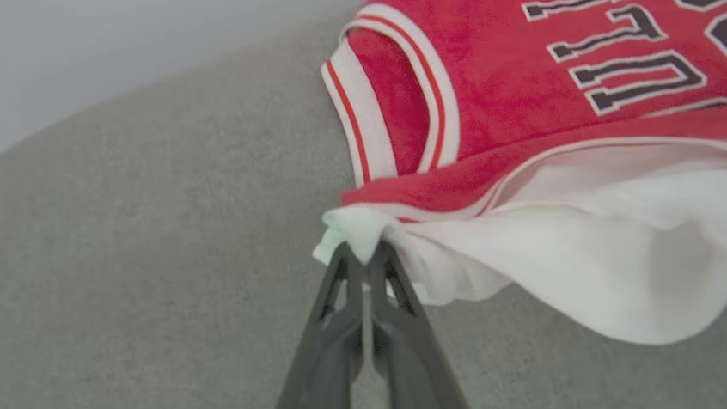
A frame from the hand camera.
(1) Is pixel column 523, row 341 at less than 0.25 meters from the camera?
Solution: yes
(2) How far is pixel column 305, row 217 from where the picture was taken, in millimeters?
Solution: 246 millimeters
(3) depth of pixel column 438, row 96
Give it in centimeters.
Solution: 25.0 centimeters
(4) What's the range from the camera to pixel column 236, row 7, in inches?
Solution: 15.2 inches
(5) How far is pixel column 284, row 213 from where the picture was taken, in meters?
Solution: 0.251 meters
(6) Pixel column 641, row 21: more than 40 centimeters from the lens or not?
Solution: no
